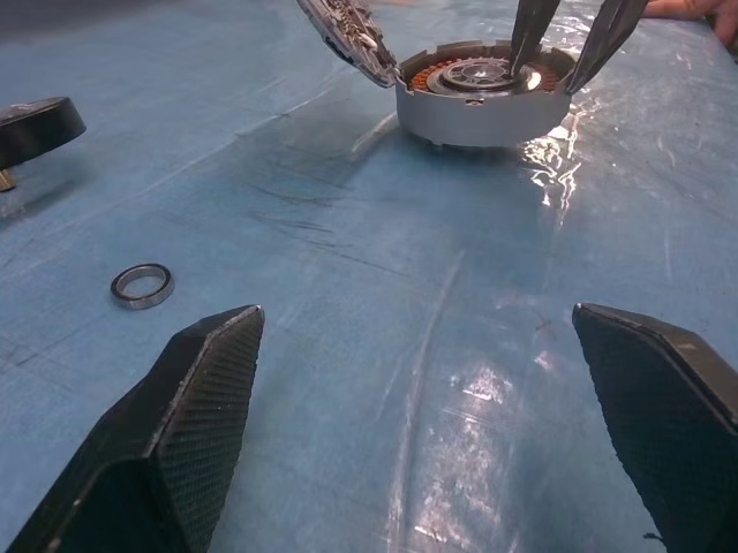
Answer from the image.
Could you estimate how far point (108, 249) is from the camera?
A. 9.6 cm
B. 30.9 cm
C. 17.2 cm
C
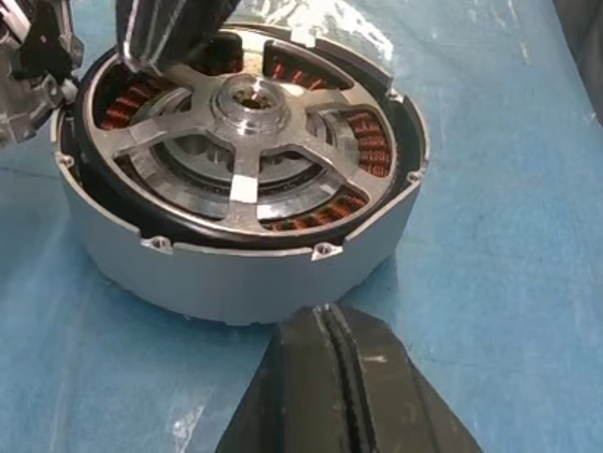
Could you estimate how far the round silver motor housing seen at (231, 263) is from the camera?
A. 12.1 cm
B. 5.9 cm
A
